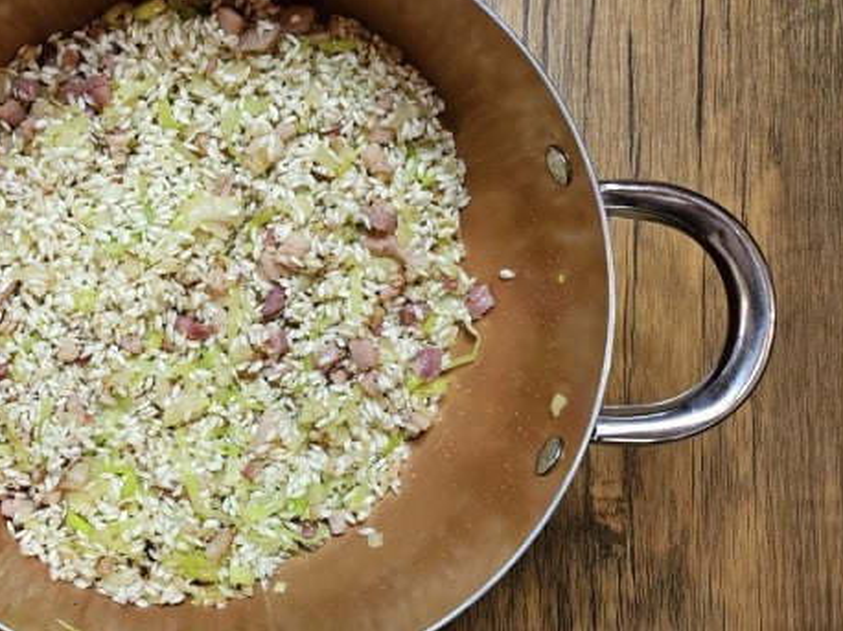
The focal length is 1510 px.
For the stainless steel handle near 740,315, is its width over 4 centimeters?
yes
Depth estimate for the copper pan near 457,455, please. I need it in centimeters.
57.7 centimeters
